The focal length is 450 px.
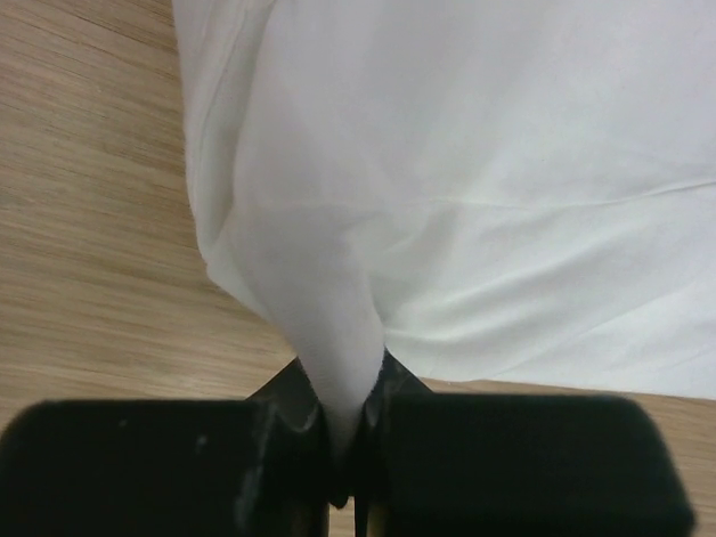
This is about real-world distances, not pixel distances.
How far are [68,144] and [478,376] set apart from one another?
5.91 inches

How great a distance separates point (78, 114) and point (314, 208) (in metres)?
0.062

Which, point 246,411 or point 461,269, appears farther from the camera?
point 461,269

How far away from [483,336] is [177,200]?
0.110m

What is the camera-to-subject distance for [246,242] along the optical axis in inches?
5.05

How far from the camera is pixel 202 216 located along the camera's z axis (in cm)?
12.3

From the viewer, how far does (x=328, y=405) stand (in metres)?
0.078

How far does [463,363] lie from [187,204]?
109mm

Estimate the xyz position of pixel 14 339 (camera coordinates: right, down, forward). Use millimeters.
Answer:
(-104, 21, 133)

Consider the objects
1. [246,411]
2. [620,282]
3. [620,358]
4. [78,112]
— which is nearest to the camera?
[246,411]

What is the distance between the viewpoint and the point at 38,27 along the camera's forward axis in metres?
0.096

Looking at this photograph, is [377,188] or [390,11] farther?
[377,188]

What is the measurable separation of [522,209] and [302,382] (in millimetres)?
88

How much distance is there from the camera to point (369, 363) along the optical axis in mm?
100

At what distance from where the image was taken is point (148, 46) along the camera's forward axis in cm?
10.2

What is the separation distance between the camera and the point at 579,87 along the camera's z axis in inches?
4.78

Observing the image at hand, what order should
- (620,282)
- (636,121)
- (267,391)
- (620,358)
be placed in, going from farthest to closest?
1. (620,358)
2. (620,282)
3. (636,121)
4. (267,391)

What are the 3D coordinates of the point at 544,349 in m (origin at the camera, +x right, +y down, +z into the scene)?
(0.070, 0.030, 0.168)

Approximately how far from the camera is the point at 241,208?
0.125 m

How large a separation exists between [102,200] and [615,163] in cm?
14.7

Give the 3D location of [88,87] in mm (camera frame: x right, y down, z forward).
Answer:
(-63, -42, 103)

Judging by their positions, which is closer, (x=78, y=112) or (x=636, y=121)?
(x=78, y=112)

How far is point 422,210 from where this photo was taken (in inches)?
5.21
